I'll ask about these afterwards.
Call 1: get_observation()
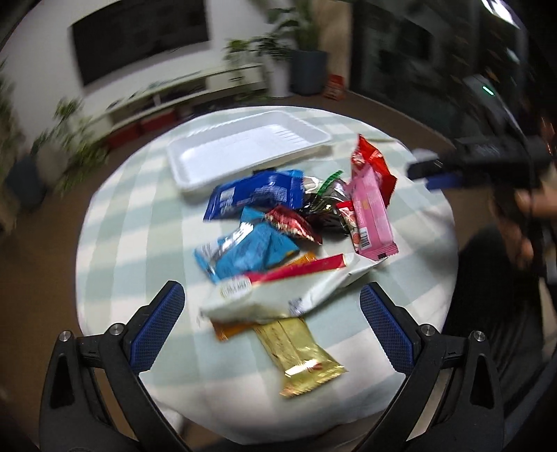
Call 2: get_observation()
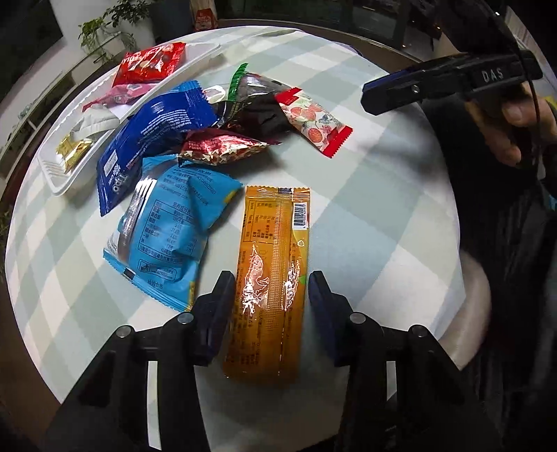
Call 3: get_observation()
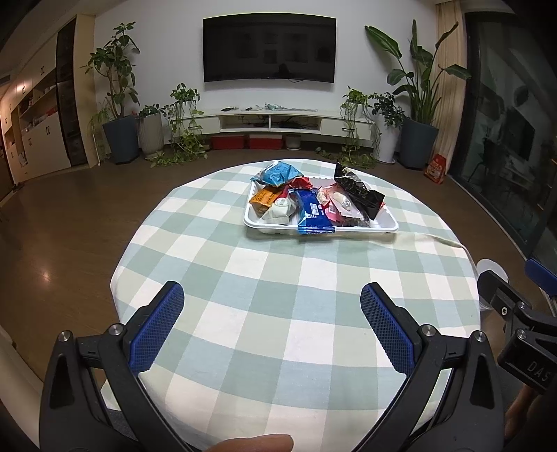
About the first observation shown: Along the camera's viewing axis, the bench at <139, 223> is 0.316 meters out.
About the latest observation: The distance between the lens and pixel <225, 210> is 0.430 meters.
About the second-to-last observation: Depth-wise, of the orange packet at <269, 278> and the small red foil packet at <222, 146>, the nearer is the orange packet.
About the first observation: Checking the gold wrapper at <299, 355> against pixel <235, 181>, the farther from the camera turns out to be pixel <235, 181>.
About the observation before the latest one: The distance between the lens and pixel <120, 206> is 0.175 meters.
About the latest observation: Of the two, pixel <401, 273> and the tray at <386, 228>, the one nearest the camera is pixel <401, 273>.
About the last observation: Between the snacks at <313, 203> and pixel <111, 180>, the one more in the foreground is the snacks at <313, 203>.
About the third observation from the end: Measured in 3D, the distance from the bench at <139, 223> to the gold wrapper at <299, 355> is 0.314 meters.
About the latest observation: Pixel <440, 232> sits 0.389 meters from the camera.
